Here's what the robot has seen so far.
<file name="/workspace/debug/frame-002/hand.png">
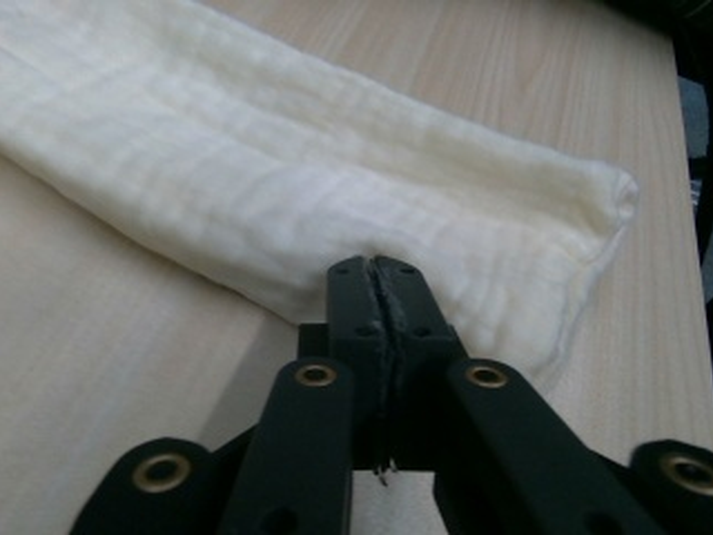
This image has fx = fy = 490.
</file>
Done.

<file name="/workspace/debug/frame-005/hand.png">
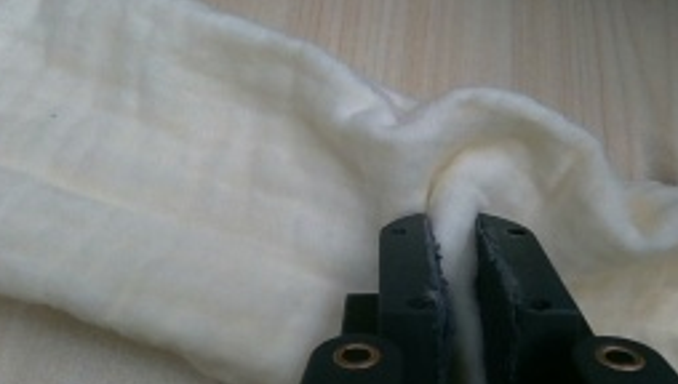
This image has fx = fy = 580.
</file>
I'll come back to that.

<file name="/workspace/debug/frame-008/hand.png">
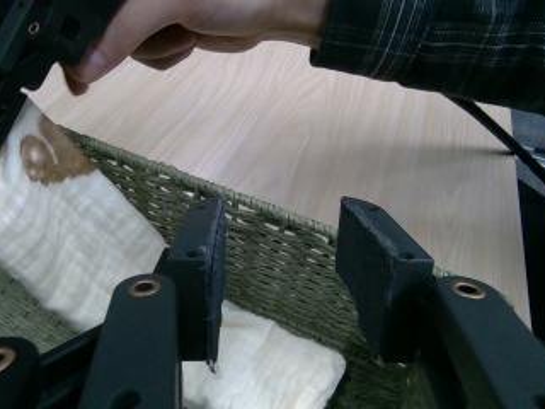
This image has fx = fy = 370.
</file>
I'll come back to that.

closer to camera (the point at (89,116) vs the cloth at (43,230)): The cloth at (43,230)
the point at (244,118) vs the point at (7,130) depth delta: 0.272 meters
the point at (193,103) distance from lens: 0.437 meters
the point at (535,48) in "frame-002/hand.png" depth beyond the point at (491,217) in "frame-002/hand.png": 0.075 meters
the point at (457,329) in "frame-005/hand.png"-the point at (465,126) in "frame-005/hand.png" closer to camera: The point at (457,329) in "frame-005/hand.png"
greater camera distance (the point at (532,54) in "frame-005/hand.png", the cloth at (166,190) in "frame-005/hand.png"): The point at (532,54) in "frame-005/hand.png"
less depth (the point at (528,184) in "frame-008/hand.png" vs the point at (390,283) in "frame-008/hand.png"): The point at (390,283) in "frame-008/hand.png"
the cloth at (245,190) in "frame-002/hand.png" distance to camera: 0.110 meters
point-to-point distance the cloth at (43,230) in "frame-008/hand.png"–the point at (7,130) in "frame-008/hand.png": 0.050 meters
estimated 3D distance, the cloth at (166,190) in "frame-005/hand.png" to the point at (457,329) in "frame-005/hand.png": 0.055 meters
